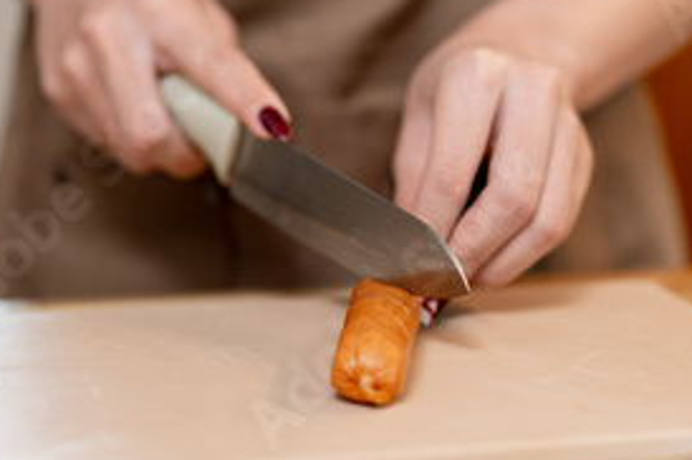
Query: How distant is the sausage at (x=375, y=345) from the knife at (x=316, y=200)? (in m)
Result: 0.171 metres
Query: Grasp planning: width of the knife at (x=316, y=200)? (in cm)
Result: 4.3 centimetres
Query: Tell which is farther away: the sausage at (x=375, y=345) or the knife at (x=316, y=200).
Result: the knife
